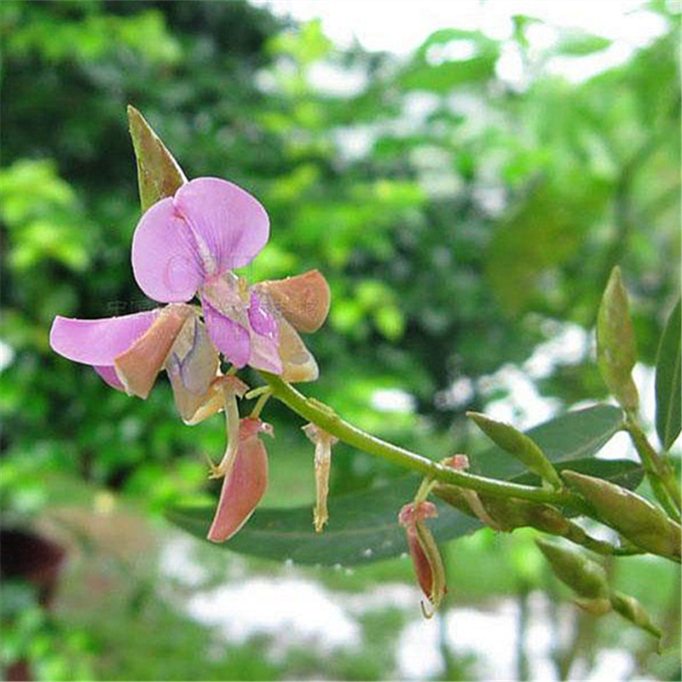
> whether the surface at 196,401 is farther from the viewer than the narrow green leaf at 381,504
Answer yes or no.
no
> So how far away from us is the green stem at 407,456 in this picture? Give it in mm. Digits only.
174
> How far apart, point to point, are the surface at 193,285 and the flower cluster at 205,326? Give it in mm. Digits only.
6
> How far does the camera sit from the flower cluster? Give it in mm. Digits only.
179
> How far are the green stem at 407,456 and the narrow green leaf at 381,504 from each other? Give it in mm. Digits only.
49
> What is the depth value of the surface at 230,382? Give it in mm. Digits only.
178
